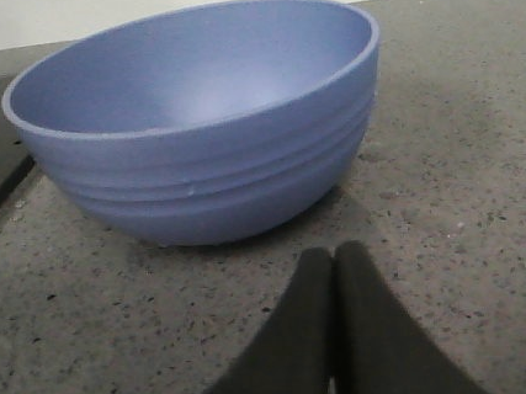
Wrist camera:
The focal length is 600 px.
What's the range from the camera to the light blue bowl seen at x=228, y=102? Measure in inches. Maybe 12.6in.
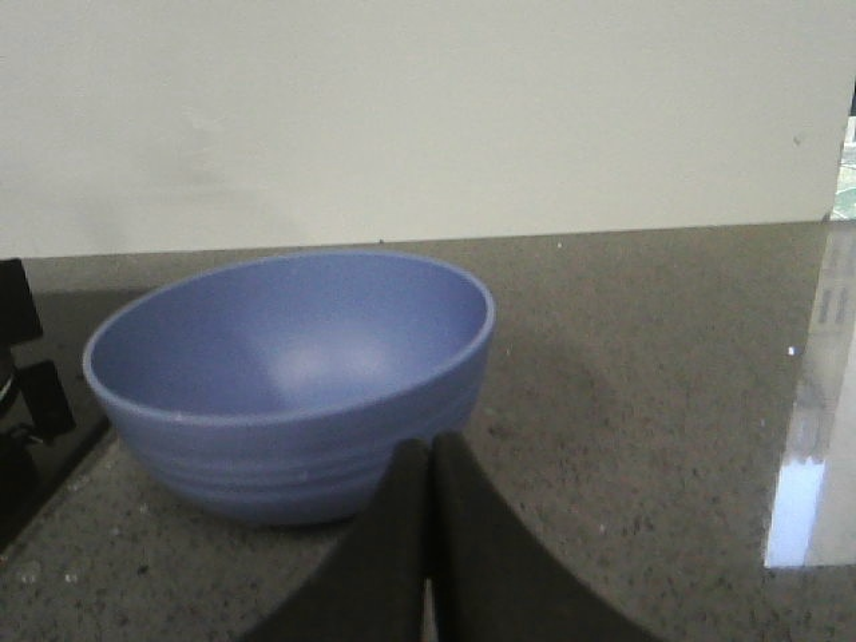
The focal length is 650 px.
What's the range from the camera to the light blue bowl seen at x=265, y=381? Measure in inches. Maybe 12.0in.
